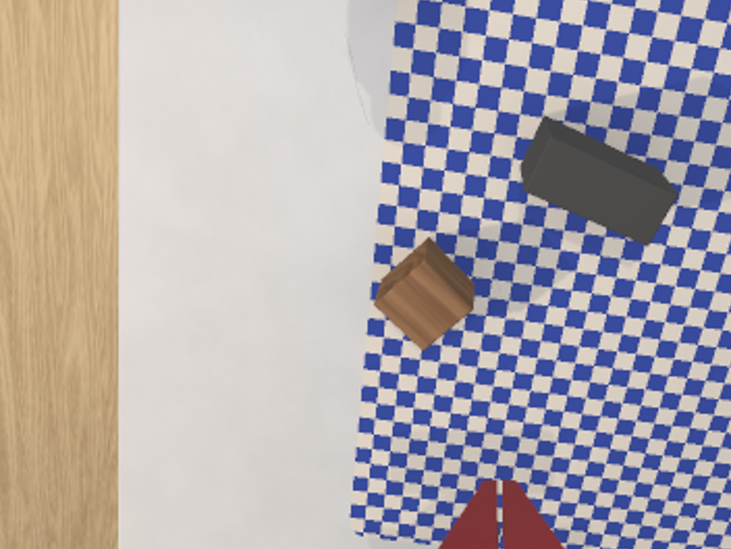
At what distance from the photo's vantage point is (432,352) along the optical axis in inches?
16.41

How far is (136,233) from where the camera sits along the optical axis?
416mm

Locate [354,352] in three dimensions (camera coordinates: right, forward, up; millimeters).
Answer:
(-6, 425, -44)

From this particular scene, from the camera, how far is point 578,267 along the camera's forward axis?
0.386m

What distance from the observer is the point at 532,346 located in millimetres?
407

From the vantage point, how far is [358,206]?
15.47 inches

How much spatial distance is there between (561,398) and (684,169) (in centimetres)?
14.3

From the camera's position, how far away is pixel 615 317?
0.393 m

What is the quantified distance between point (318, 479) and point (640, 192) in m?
0.261

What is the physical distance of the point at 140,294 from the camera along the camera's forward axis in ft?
1.410

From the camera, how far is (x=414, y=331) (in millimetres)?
375

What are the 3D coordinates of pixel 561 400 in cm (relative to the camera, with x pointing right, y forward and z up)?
(11.2, 41.7, -7.2)

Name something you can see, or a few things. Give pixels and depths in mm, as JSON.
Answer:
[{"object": "cube", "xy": [426, 294], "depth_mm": 366}, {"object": "box", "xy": [597, 181], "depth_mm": 322}]
